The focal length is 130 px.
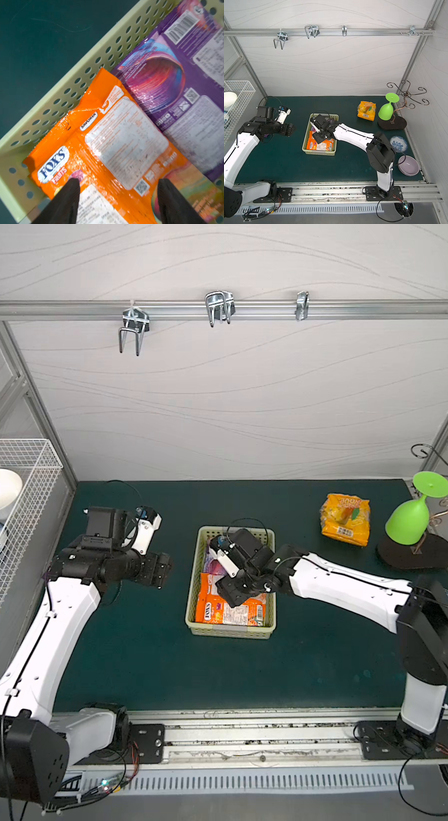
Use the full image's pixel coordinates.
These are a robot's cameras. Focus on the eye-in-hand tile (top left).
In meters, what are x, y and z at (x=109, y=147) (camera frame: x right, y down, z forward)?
(-0.002, 0.032, 0.135)

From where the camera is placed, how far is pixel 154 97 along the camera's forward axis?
0.461 feet

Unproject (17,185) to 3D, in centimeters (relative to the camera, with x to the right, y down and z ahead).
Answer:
(-9.2, 6.7, 13.5)

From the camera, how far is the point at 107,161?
0.438ft

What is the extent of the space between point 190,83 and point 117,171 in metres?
0.113

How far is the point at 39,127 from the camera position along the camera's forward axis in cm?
14.9

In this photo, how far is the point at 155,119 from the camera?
0.460 feet

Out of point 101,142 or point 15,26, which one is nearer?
point 101,142

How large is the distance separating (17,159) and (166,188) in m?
0.155

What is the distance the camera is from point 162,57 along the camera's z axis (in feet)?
0.468

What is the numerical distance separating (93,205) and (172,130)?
104mm

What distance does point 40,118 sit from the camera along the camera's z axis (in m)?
0.139

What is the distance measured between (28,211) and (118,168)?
0.090 meters

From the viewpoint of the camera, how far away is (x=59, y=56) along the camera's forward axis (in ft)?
0.747

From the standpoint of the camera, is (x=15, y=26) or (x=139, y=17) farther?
(x=15, y=26)

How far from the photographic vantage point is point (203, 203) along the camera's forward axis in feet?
0.423

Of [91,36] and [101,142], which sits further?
[91,36]
